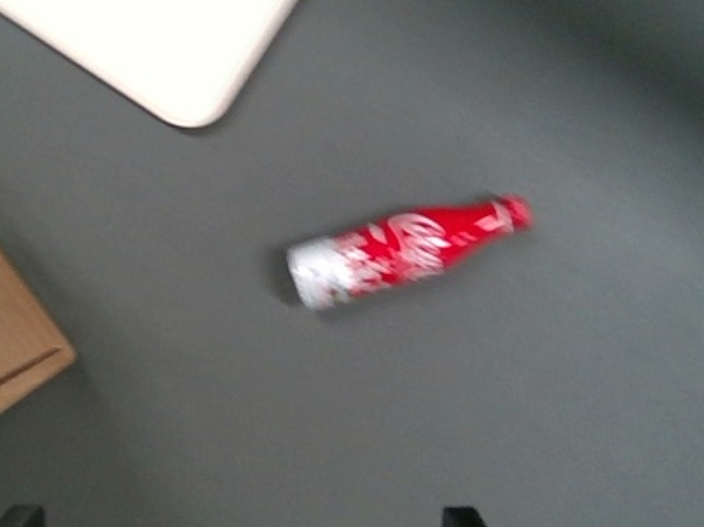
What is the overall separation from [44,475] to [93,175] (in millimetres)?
270

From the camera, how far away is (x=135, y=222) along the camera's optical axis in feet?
1.804

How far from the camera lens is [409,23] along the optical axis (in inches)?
21.68

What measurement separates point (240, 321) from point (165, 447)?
5.18 inches

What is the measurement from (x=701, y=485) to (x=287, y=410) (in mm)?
367

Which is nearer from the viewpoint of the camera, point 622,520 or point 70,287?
point 70,287

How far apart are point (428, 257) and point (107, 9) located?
12.78 inches

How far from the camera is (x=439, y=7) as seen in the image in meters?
0.551

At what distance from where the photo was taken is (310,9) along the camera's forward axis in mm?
544

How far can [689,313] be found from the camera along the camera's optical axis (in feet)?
1.947

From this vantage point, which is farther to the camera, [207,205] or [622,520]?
[622,520]

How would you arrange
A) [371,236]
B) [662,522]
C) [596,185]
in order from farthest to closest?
[662,522] > [596,185] > [371,236]

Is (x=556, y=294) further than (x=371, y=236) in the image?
Yes

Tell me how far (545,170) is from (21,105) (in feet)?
1.423

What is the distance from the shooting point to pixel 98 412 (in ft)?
1.849

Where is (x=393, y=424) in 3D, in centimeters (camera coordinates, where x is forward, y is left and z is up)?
(58.5, -3.5, -14.0)

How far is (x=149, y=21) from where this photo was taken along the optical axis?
53.3 centimetres

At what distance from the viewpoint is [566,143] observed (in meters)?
0.571

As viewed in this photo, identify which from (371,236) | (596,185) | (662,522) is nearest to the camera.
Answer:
(371,236)

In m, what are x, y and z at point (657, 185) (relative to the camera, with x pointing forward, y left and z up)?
(0.580, -0.248, 0.063)

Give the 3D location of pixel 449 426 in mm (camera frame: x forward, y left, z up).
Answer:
(589, -83, -142)

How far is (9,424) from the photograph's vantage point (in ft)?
1.832

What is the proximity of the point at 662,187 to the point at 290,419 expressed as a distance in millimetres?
364
